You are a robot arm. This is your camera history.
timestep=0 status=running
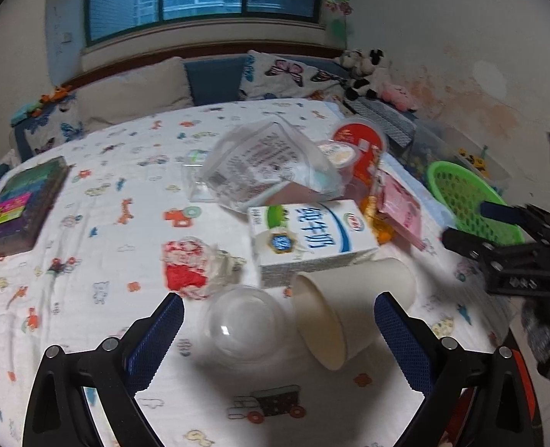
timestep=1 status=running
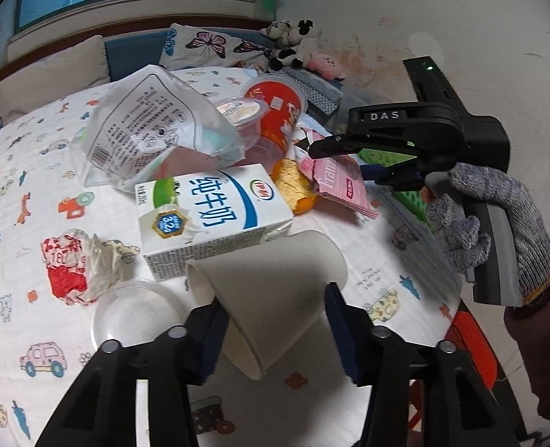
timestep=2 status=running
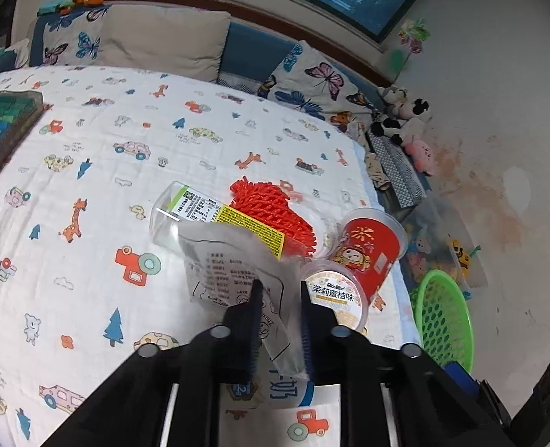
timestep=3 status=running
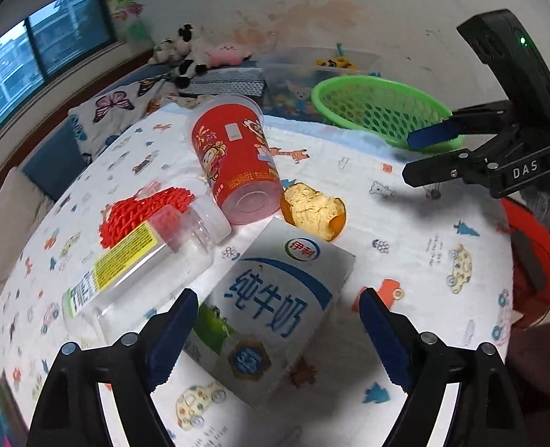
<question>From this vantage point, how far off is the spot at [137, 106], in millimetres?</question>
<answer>883 mm</answer>
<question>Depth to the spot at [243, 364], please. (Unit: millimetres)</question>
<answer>107 mm</answer>
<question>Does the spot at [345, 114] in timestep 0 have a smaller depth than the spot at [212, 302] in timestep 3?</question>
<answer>No</answer>
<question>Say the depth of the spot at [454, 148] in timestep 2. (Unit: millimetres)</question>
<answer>925 mm</answer>
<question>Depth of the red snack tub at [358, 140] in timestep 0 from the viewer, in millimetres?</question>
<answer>275 mm</answer>
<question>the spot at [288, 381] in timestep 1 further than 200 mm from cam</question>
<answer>No</answer>
